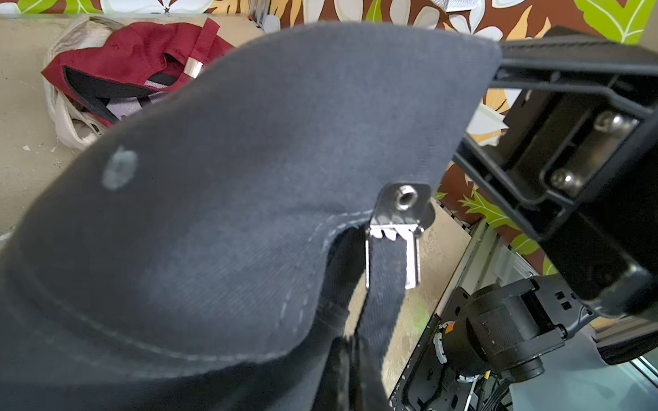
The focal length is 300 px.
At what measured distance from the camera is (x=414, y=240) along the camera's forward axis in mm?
91

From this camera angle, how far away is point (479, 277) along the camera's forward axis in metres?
0.53

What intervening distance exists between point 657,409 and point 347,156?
798 mm

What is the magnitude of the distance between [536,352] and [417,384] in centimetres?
14.3

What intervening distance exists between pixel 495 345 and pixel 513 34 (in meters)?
0.45

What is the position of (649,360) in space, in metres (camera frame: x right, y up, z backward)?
(0.647, -0.292, -0.575)

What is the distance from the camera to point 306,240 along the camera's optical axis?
0.08 meters

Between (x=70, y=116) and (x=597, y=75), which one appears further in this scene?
(x=70, y=116)

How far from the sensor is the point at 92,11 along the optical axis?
55.6 cm

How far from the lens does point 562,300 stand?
30.7 centimetres

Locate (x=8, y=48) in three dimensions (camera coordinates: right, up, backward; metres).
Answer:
(-0.427, 0.199, -0.430)

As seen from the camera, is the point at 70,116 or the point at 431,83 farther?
the point at 70,116

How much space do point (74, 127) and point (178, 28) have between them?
16.7 centimetres

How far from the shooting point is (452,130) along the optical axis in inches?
3.15

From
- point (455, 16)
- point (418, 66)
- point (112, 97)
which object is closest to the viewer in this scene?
point (418, 66)

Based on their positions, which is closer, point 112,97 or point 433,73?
point 433,73

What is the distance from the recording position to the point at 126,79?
0.36 m

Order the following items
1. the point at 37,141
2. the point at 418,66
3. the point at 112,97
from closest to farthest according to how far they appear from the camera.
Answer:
the point at 418,66 → the point at 112,97 → the point at 37,141

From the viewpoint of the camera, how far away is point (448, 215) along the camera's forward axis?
0.60 m

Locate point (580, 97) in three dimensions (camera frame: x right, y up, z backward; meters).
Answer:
(0.082, 0.033, -0.091)

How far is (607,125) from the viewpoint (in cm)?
8.6

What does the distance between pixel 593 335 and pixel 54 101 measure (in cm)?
89.8

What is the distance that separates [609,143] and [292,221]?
0.10m
